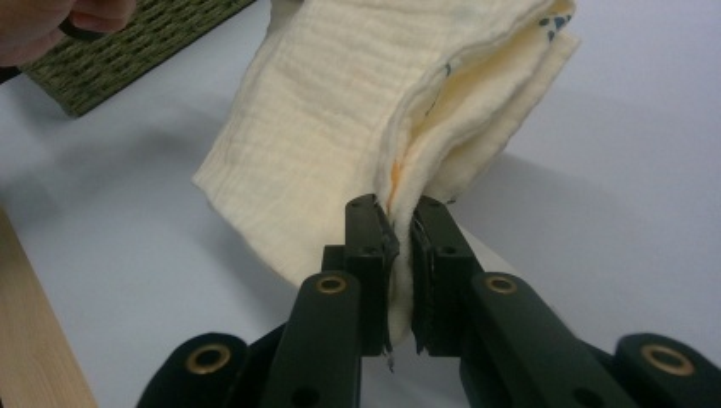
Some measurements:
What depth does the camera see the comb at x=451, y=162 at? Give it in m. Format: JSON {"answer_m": null}
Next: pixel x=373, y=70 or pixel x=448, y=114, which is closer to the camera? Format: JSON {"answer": "pixel x=448, y=114"}
